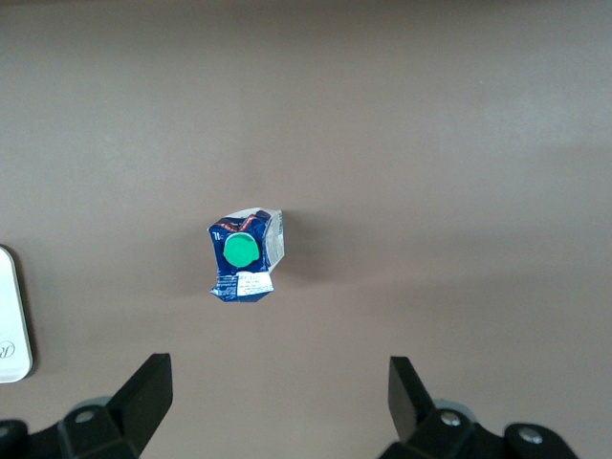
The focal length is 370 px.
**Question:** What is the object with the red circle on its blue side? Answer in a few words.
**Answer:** The circle is green; it's a small carton.

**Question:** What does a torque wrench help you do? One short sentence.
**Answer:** It helps you tighten a bolt or nut to a set torque.

**Question:** Could you estimate how far the point at x=243, y=256 is from the camera? A rough figure will do.
**Answer:** Roughly 14 inches from the viewpoint.

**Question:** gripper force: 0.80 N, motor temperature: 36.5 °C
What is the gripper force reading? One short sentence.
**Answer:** The gripper force is 0.80 N.

**Question:** Say the depth of point x=207, y=162. A rough figure will do.
**Answer:** Around 21 inches.

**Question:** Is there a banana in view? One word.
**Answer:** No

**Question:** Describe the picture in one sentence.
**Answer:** A small blue and white carton with a green circle sits on a plain greyish-beige surface, with two black gripper fingers at the bottom and part of a white object at the left edge.

**Question:** Find the depth of point x=154, y=348. A rough figure will do.
**Answer:** Estimated at 23 inches.

